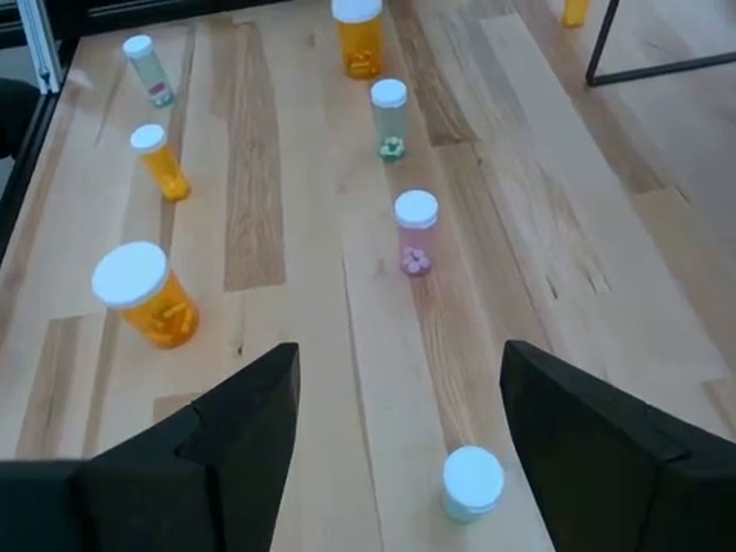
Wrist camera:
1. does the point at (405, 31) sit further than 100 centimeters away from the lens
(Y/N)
N
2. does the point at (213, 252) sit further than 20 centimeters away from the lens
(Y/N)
Y
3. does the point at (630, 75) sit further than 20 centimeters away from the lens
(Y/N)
Y
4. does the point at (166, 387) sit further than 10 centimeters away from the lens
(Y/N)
Y
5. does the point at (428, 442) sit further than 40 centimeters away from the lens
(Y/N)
N
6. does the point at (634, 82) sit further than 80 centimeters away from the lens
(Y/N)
N
